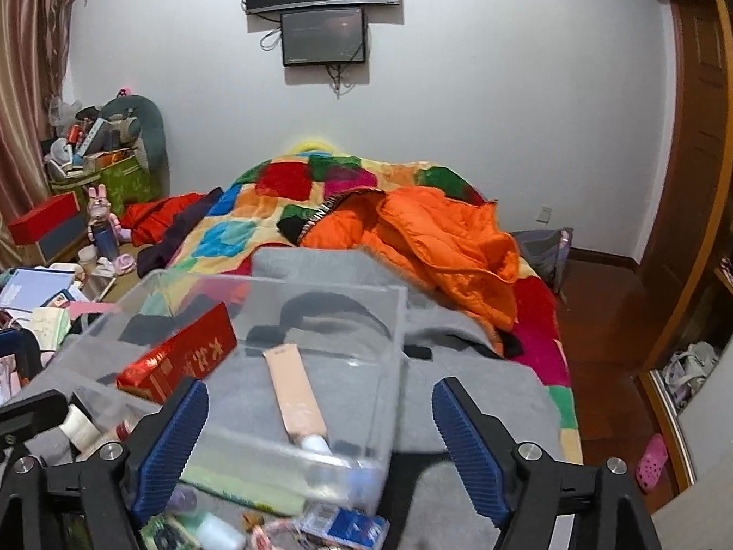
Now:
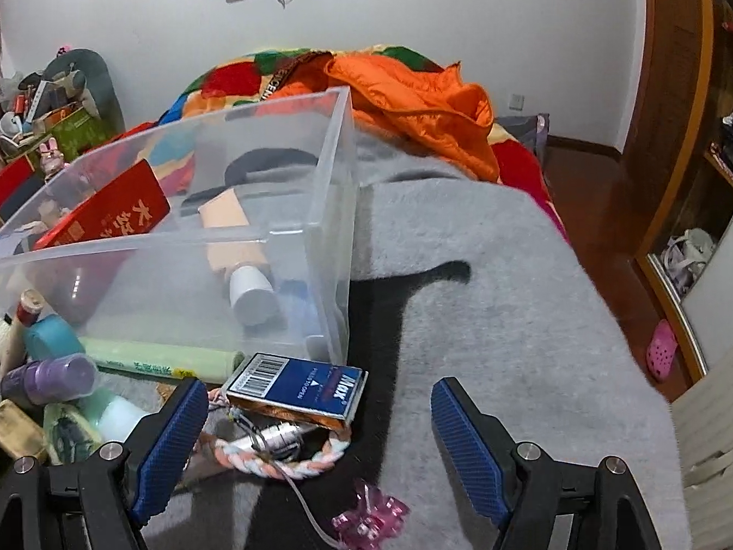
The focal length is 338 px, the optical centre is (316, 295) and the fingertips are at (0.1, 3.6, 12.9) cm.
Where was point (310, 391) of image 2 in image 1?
[354, 532]
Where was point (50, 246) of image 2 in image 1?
[147, 384]
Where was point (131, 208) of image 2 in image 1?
[208, 344]
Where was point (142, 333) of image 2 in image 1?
[232, 472]
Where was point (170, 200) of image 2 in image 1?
[237, 334]
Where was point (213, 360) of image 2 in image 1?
[287, 500]
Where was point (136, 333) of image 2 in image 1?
[226, 470]
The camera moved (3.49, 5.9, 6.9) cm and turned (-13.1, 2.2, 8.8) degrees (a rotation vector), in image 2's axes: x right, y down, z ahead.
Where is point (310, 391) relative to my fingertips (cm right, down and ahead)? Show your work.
Same point in image 1: (354, 532)
Lens distortion: too large to triangulate
Estimated depth: about 11.8 cm
Right of the camera = (x - centre x) * depth / focal length = (310 - 316) * 11.8 / 338 = -0.2 cm
Down from the camera = (y - centre y) * depth / focal length = (391 - 295) * 11.8 / 338 = 3.4 cm
Offset = (right, down, depth) - fingertips = (-0.2, 3.4, 11.8) - (0.1, 3.6, 12.9) = (-0.3, -0.2, -1.1) cm
Between the fingers? yes
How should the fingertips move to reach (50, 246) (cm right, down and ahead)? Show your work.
Same point in image 1: (147, 384)
Lens distortion: too large to triangulate
Estimated depth: about 15.5 cm
Right of the camera: about -16.1 cm
Down from the camera: about -3.0 cm
Offset = (right, down, depth) - fingertips = (-16.1, -3.0, 15.5) - (0.1, 3.6, 12.9) = (-16.2, -6.6, 2.6) cm
Between the fingers? no
